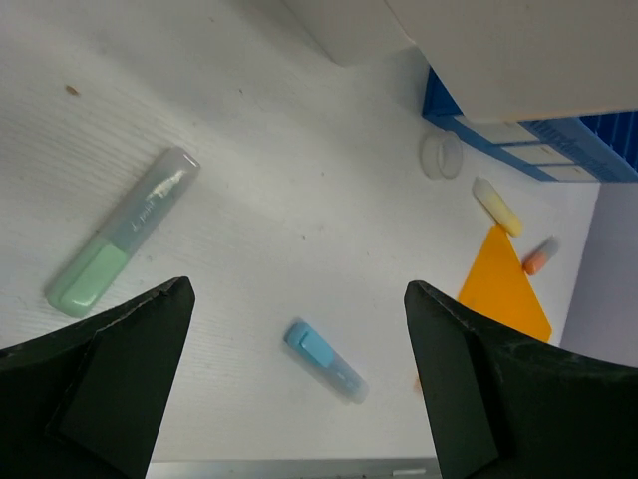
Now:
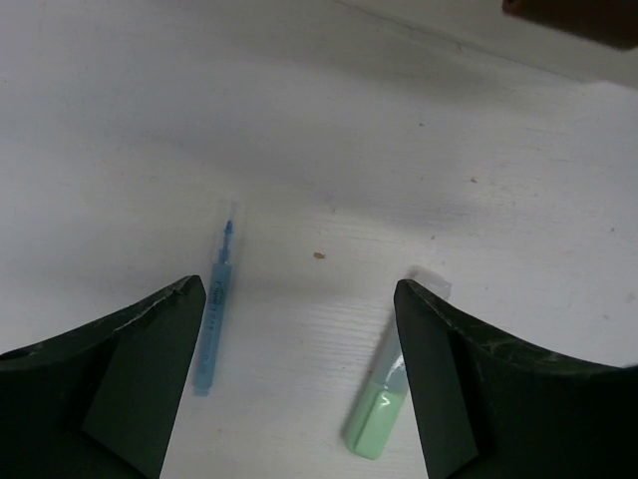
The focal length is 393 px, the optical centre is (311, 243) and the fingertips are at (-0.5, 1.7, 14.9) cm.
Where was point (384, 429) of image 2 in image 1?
[98, 285]
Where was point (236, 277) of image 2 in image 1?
out of view
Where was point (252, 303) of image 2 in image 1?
out of view
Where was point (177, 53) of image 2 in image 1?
out of view
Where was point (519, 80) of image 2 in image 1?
[294, 31]
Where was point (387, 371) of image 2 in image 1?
[117, 229]
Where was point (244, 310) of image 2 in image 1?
out of view
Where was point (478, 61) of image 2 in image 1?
out of view
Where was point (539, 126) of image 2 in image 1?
[298, 75]
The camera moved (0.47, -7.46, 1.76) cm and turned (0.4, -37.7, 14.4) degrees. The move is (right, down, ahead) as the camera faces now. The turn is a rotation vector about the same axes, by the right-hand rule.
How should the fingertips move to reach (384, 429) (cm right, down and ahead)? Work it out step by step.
Match in image 1: (98, 285)
Lens distortion: small
Without the rotation = (98, 285) rotated by (-0.4, 37.7, -14.4) degrees = (388, 299)
Parallax in y = 299 - 429 = -130 px
Pixels from centre = 299 - 243 = 56 px
Depth = (focal length · move down - pixels from centre · move ahead) / parallax = (393 · (-7.46) - 56 · 1.76) / (-130) = (-2931.78 - 98.56) / (-130) = -3030.34 / (-130) = 23.3 cm
Right of the camera = (x - centre x) · depth / focal length = (384 - 311) · 23.3 / 393 = 4.3 cm
Down from the camera = (y - centre y) · depth / focal length = (429 - 243) · 23.3 / 393 = 11.0 cm
From the fingertips = (right, down, depth) - fingertips = (4.3, 11.0, 23.3) - (-0.5, 1.7, 14.9) = (4.8, 9.3, 8.4) cm
Would the fingertips close on that exact spot? no
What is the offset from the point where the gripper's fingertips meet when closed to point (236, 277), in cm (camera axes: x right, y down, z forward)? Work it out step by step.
Match in image 1: out of view, so can't triangulate
Depth ≈ 24.1 cm
Right of the camera = (x - centre x) · depth / focal length = (236 - 311) · 24.1 / 393 = -4.6 cm
Down from the camera = (y - centre y) · depth / focal length = (277 - 243) · 24.1 / 393 = 2.1 cm
From the fingertips = (right, down, depth) - fingertips = (-4.6, 2.1, 24.1) - (-0.5, 1.7, 14.9) = (-4.1, 0.4, 9.2) cm
Would the fingertips close on that exact spot? no
